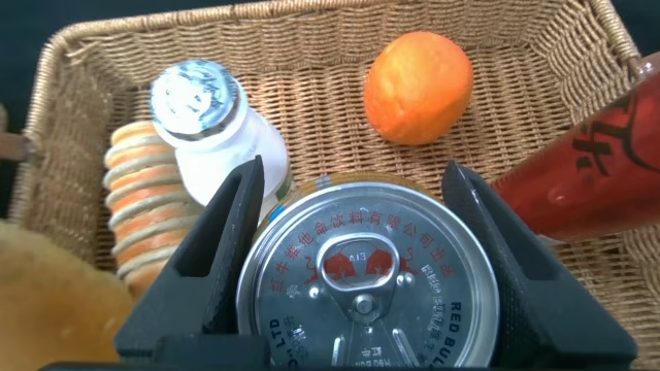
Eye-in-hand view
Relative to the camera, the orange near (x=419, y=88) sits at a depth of 206 mm.
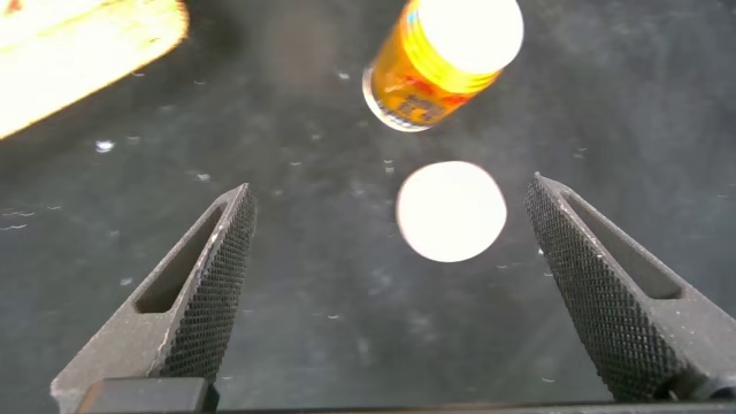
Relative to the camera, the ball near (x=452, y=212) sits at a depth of 239 mm.
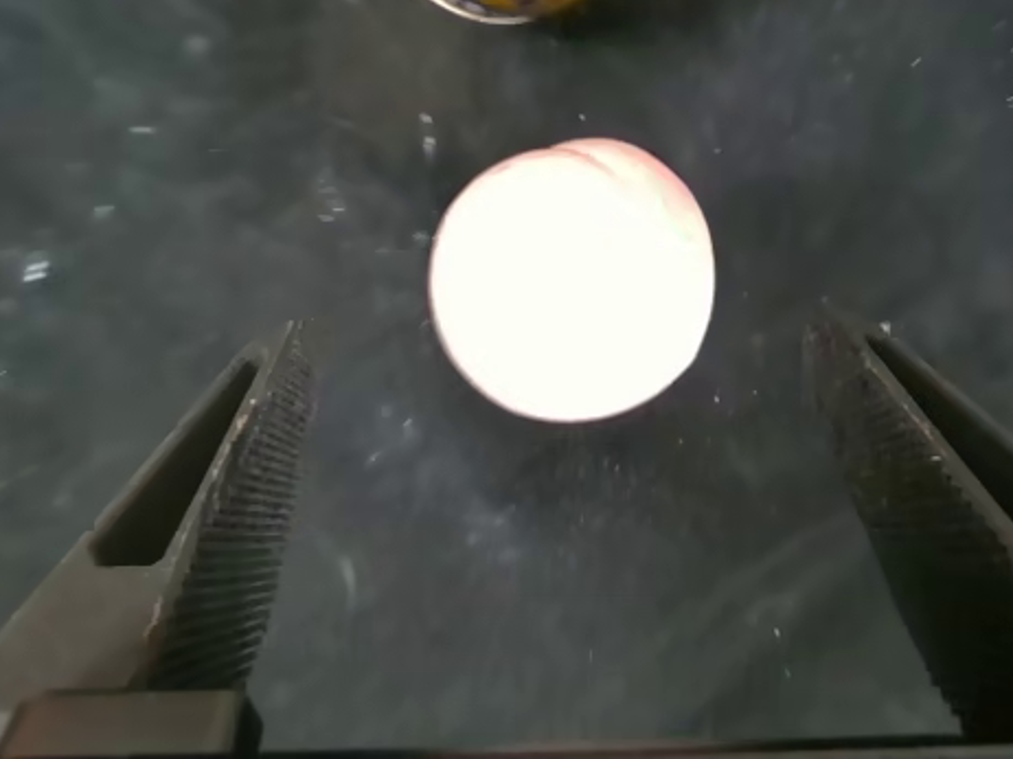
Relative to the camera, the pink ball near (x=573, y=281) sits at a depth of 161 mm.
